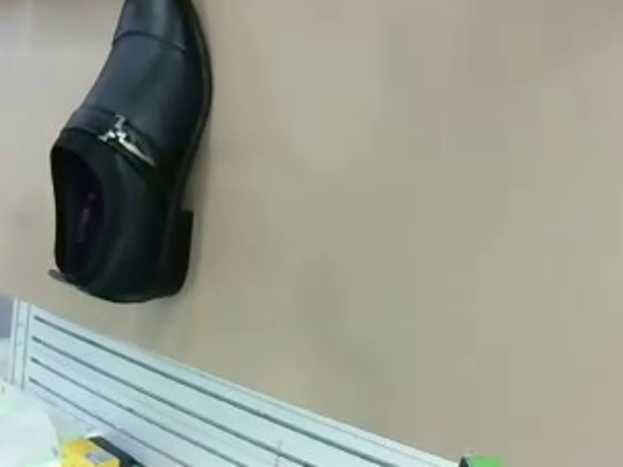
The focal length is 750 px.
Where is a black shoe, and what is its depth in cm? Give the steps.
Position in the image: (124, 155)
Endpoints: (68, 124), (198, 142)
Apparent size = √((198 - 68)² + (142 - 124)²) = 131 px
Real size ≈ 10.0 cm
Distance from the camera = focal length × real size / apparent size = 750 × 10.0 / 131 = 57.3 cm
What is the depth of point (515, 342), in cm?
40.6
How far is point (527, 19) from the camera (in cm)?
39.5
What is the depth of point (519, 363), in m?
0.40
